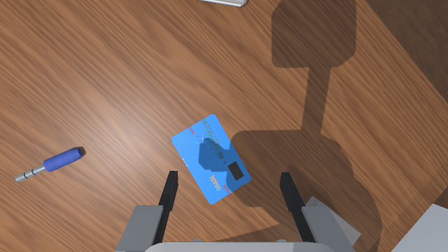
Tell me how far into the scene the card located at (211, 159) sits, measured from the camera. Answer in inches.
10 in
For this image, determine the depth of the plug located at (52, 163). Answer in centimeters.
23 cm
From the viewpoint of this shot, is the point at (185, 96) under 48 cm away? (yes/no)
yes
